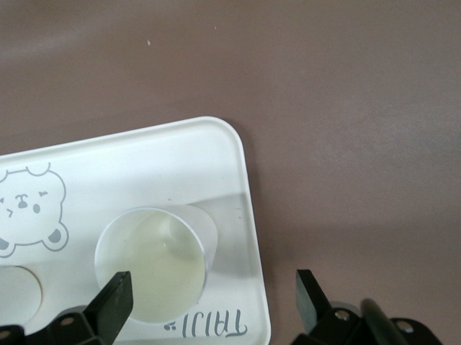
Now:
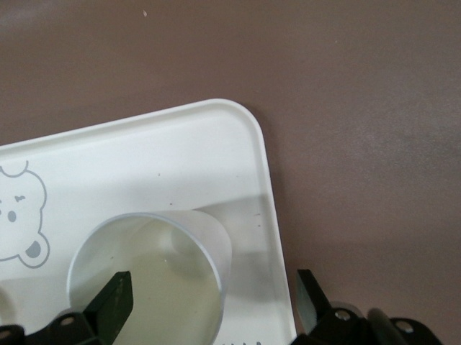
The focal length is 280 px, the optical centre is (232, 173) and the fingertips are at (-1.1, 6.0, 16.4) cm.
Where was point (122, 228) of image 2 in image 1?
[132, 219]
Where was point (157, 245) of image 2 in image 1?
[158, 231]
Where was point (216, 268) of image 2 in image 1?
[205, 251]
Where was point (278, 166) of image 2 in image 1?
[255, 170]
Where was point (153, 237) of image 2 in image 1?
[156, 225]
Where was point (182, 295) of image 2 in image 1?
[177, 271]
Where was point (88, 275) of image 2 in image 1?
[108, 254]
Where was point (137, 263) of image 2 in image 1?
[143, 245]
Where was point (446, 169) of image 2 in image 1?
[385, 174]
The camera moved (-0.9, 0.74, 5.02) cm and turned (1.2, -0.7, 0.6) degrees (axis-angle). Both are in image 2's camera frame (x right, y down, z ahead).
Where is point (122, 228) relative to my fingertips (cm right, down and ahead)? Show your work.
Match in image 1: (132, 219)
Lens distortion: small
Corrected for the turn = (132, 219) rotated by (-1.2, 0.7, -0.6) degrees = (136, 226)
Parallax in x = 136 − 122 = 14 px
Pixels from centre = 136 − 232 = -96 px
Depth = (focal length × move right − pixels from centre × move ahead) / parallax = (280 × (-0.9) − (-96) × 5.02) / 14 = (-252 − (-481.92)) / 14 = 229.92 / 14 = 16.4 cm
Right of the camera = (x − centre x) × depth / focal length = (122 − 232) × 16.4 / 280 = -6.4 cm
Down from the camera = (y − centre y) × depth / focal length = (228 − 173) × 16.4 / 280 = 3.2 cm
Offset = (right, down, depth) − fingertips = (-6.4, 3.2, 16.4) − (-1.1, 6.0, 16.4) = (-5.3, -2.8, 0.0) cm
Would the fingertips close on that exact spot? no
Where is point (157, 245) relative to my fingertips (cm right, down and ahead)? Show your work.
Match in image 1: (158, 231)
Lens distortion: small
Corrected for the turn = (158, 231) rotated by (-1.2, 0.7, -0.6) degrees = (162, 238)
Parallax in y = 238 − 245 = -7 px, too small to triangulate
Estimated depth ≈ 20.5 cm
Right of the camera = (x − centre x) × depth / focal length = (157 − 232) × 20.5 / 280 = -5.5 cm
Down from the camera = (y − centre y) × depth / focal length = (245 − 173) × 20.5 / 280 = 5.3 cm
Offset = (right, down, depth) − fingertips = (-5.5, 5.3, 20.5) − (-1.1, 6.0, 16.4) = (-4.4, -0.7, 4.1) cm
Would the fingertips close on that exact spot? no
